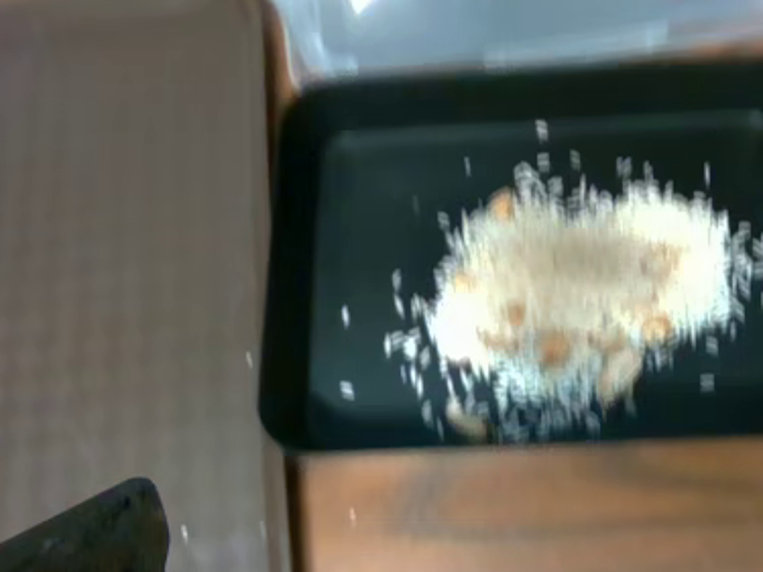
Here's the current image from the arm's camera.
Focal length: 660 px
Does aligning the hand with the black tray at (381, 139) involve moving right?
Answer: no
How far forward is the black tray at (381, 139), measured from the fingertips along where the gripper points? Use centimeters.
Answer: 29.3
